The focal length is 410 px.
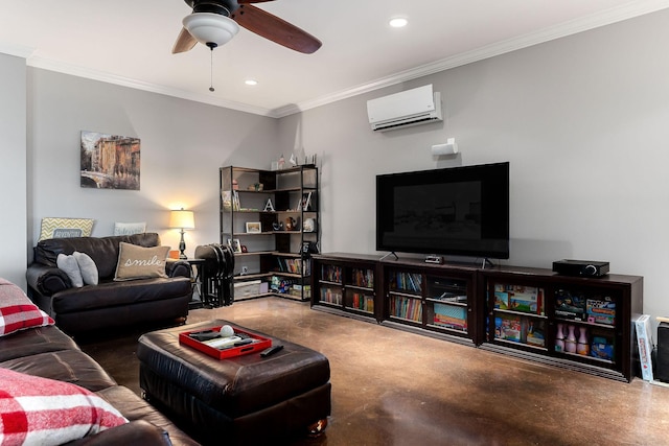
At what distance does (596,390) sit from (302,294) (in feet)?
11.1

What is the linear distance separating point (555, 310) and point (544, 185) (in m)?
1.12

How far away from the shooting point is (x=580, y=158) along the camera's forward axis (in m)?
3.41

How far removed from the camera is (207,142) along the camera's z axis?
5504 millimetres

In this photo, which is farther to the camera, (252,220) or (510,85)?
(252,220)

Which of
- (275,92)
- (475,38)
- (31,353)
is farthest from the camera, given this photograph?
(275,92)

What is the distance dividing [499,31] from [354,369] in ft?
10.0

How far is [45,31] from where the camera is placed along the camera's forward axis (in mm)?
3543

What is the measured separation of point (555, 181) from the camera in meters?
3.55

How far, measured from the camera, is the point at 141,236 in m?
4.60

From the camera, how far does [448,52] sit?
400 centimetres

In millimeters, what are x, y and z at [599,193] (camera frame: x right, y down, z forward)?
(2140, -236, 3318)

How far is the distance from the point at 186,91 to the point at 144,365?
3889 millimetres

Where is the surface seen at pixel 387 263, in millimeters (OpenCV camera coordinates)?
(539, 416, 4191)

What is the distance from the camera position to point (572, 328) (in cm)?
310

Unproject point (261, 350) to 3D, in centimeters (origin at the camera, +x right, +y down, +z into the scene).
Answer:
(-39, 68, 220)

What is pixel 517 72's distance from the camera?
376 centimetres

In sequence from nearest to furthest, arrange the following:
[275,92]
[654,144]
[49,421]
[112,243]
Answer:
[49,421]
[654,144]
[112,243]
[275,92]

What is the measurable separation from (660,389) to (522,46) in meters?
2.90

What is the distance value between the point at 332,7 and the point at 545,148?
85.1 inches

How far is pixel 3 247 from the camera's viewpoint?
379cm

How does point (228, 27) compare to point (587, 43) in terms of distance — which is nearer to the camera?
point (228, 27)

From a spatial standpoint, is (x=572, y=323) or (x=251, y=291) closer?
(x=572, y=323)
